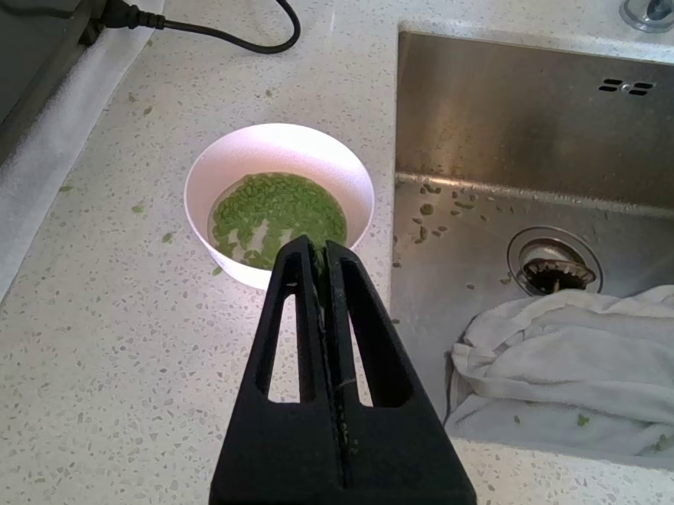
The white cloth at (603,377) — depth?
Answer:
Around 0.528m.
Planning a pinch grasp: is the drain at (553,262) narrower than the 0.082m finger gap? Answer yes or no.
Answer:
No.
Is the bowl at (267,147) farther from the camera than the drain at (553,262), or is it the other way around?
Answer:
The drain.
